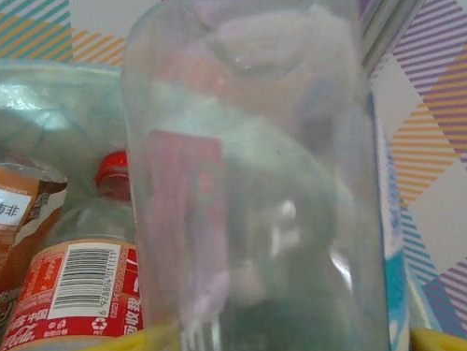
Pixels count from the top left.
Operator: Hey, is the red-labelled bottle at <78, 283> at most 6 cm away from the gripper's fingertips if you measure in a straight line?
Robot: No
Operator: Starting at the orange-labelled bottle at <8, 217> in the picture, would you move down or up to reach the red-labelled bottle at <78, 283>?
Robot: down
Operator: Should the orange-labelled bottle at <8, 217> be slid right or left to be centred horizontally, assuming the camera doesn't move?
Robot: right
